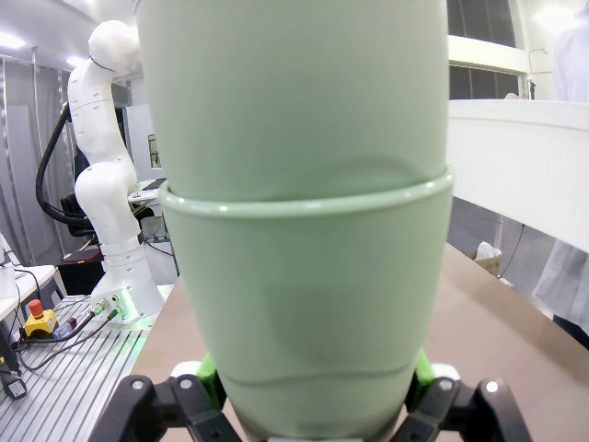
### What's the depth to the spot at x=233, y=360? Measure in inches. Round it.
3 in

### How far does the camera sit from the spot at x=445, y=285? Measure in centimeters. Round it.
53 cm

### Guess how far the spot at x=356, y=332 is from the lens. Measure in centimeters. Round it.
7 cm

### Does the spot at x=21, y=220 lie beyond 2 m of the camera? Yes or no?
yes

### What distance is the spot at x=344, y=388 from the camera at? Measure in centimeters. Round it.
8 cm

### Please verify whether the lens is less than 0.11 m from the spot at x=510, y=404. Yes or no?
yes

